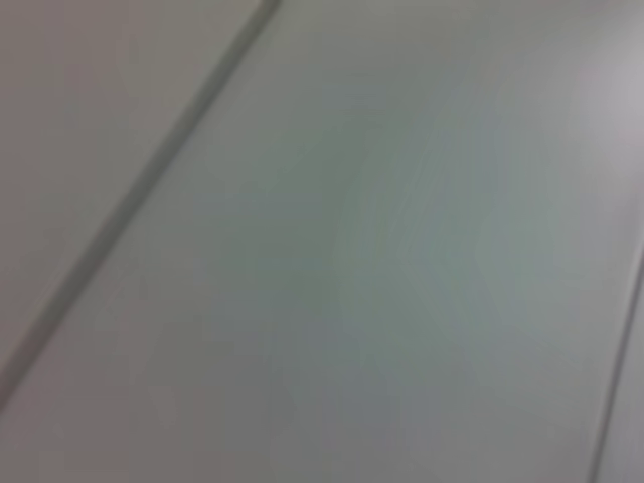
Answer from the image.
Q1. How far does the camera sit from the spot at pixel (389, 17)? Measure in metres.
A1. Approx. 0.415 m.

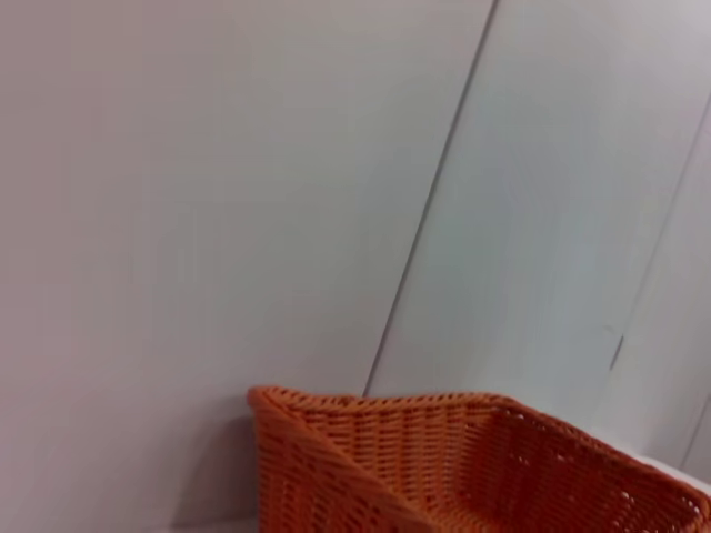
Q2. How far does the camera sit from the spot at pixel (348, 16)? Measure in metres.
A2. Approx. 0.385 m.

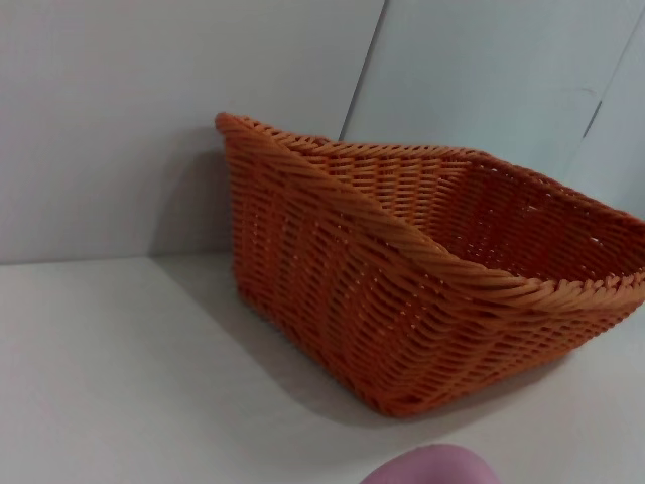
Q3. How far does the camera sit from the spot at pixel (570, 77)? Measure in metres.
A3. Approx. 0.621 m.

